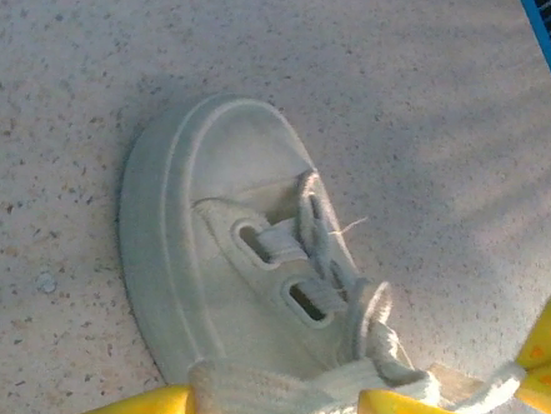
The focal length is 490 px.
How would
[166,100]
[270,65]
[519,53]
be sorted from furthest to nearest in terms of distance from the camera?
1. [519,53]
2. [270,65]
3. [166,100]

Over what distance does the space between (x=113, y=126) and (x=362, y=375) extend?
6.24 inches

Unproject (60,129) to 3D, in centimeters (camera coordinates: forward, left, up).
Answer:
(21.2, 9.4, 3.4)

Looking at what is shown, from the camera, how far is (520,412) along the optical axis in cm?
35.7

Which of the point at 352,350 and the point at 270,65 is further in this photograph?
the point at 270,65

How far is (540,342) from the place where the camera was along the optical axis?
0.638 ft

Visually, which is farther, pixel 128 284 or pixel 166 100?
pixel 166 100

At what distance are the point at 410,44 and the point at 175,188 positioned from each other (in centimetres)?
31.0

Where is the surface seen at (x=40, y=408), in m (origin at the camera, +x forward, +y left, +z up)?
(0.173, 0.087, -0.074)

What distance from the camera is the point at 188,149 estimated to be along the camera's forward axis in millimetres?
195

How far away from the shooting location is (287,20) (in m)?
0.33

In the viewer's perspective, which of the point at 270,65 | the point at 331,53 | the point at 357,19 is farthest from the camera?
the point at 357,19

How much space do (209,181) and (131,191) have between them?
0.04 m

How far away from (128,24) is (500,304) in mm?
335

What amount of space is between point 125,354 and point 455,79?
0.39 meters

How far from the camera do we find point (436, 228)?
1.193 feet

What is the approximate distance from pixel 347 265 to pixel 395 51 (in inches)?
10.05

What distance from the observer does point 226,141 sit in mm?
201

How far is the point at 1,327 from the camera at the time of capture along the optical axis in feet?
0.57

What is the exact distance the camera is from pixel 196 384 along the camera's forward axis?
95 mm

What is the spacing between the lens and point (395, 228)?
1.096 feet

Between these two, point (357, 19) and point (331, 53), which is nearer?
point (331, 53)

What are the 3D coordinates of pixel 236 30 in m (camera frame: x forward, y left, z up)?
(0.299, 0.023, 0.106)
